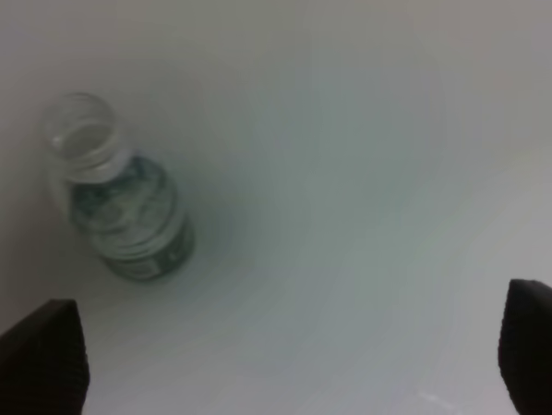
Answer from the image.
Measured left/right from the fingertips, the bottle sits 8.1 cm to the left.
The forward distance from the fingertips along the approach axis to the bottle is 14.3 cm.
